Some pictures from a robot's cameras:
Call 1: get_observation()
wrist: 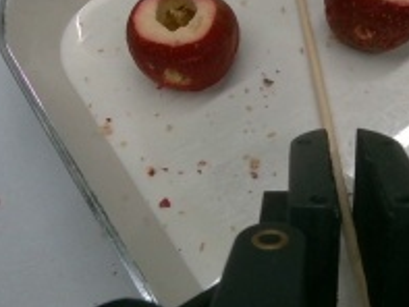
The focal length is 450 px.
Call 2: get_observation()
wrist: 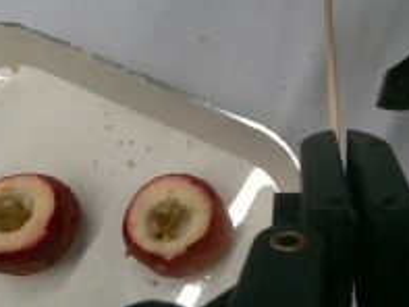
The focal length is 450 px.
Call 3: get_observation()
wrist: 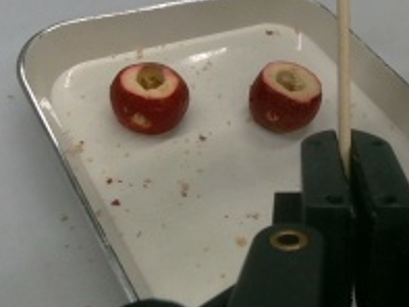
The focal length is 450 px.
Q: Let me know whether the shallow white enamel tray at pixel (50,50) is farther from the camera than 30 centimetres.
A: No.
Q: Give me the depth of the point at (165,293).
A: ~14.6 centimetres.
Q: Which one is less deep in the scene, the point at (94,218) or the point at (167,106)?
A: The point at (94,218).
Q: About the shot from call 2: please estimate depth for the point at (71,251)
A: ~15.9 centimetres.
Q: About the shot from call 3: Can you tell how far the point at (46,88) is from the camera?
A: ~19.3 centimetres.
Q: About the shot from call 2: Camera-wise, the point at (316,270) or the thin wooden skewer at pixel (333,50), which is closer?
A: The point at (316,270).
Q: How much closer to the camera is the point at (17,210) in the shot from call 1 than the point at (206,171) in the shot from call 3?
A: 4.9 centimetres.
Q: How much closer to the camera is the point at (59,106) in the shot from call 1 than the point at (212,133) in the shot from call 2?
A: 3.6 centimetres.
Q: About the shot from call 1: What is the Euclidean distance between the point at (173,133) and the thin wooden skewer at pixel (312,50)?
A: ~4.6 centimetres.
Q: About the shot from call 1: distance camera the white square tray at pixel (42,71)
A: ~13.3 centimetres.
